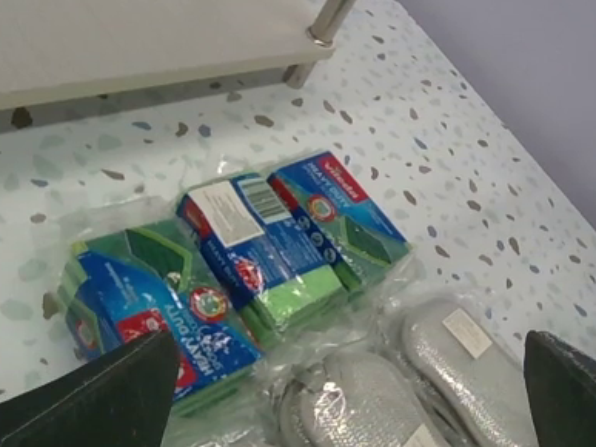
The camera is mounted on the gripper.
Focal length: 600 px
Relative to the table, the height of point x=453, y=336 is 5.9 centimetres.
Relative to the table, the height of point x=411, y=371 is 5.2 centimetres.
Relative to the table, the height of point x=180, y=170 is 0.0 centimetres.
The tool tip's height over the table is 27.1 centimetres.
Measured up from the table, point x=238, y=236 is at 6.6 centimetres.
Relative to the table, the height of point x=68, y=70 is 6.5 centimetres.
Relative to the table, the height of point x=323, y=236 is 6.2 centimetres.
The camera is 38.5 centimetres above the table.
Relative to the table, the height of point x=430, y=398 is 5.5 centimetres.
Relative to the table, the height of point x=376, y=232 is 6.5 centimetres.
